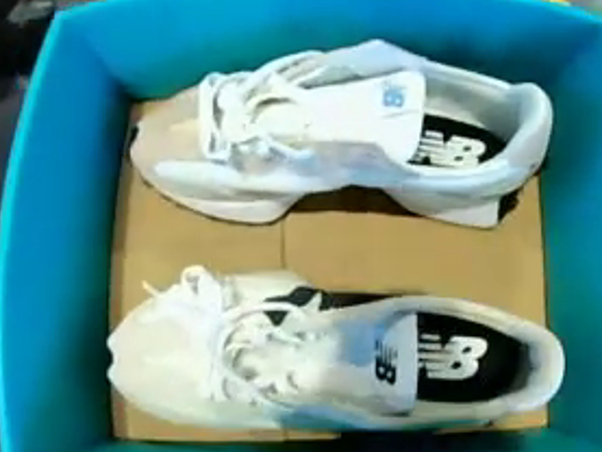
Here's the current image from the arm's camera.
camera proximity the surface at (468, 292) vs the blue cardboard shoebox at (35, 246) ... the blue cardboard shoebox at (35, 246)
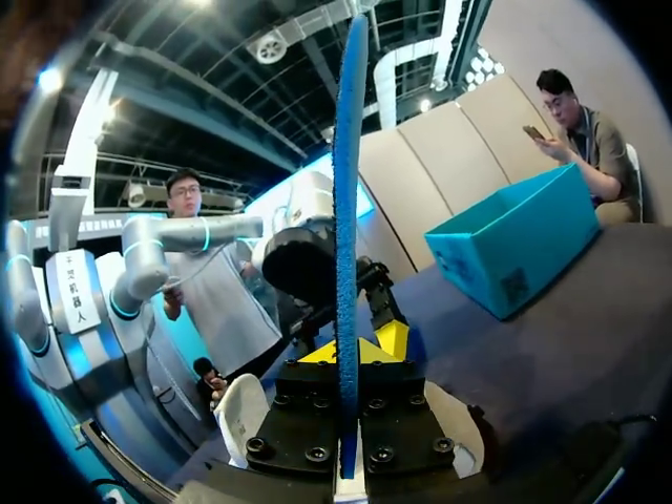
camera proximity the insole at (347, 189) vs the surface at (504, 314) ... the insole at (347, 189)
